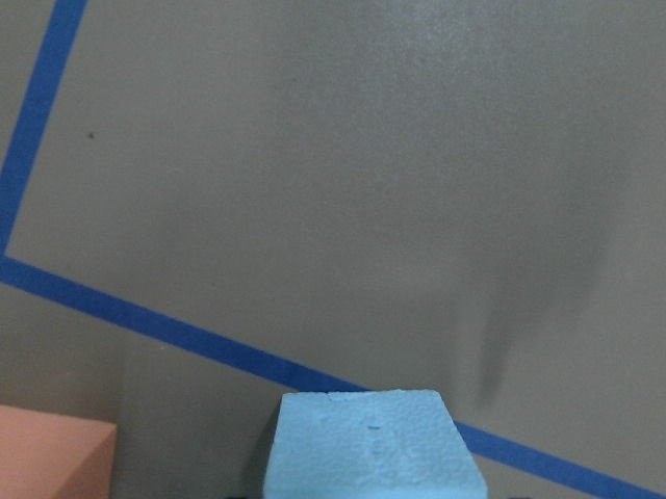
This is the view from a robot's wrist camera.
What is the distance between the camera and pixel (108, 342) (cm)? roughly 17.8 centimetres
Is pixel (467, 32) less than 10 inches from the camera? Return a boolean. true
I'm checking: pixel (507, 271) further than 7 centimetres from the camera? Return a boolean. true
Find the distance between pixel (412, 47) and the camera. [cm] roughly 16.7 centimetres
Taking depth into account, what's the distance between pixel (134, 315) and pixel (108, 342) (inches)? roughly 0.6 inches
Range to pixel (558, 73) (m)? roughly 0.168 metres
